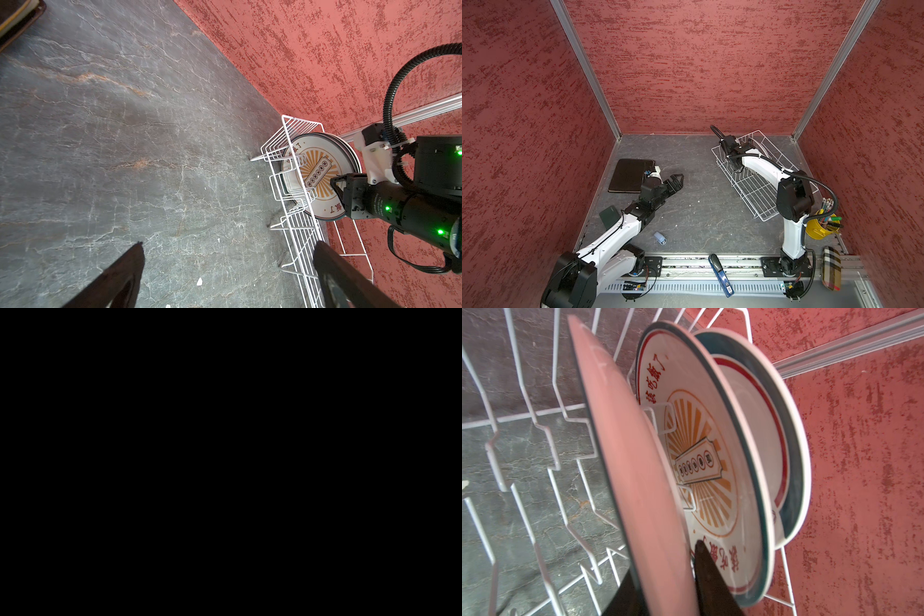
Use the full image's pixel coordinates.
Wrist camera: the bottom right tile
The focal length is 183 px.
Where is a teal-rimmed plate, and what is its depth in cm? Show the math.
Position in the image: (793, 448)
Edges: (729, 330), (803, 521)
Apparent size = √((803 − 729)² + (521 − 330)²) = 205 px
True size ≈ 12.4 cm
Depth = focal length × true size / apparent size = 183 × 12.4 / 205 = 11.1 cm
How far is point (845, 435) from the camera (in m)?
0.37
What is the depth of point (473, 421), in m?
0.15
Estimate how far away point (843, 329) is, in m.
0.35
